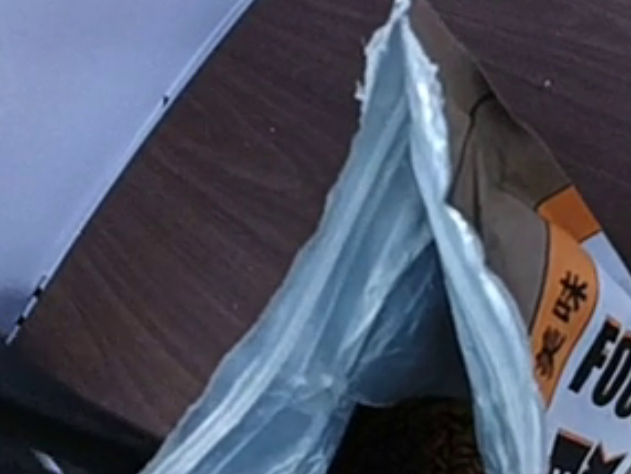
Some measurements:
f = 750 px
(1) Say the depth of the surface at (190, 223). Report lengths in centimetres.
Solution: 54.7 cm
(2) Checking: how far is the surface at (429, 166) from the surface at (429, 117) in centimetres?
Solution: 0.7 cm
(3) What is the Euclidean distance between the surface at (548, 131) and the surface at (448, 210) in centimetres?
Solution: 36.6 cm
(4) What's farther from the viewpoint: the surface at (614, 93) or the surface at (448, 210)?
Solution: The surface at (614, 93)
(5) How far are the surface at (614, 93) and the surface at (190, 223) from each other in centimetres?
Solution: 30.8 cm
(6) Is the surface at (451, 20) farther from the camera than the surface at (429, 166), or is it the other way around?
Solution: The surface at (451, 20)
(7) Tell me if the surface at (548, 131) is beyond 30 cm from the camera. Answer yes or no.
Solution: Yes
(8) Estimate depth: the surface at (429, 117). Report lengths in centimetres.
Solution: 10.5 cm
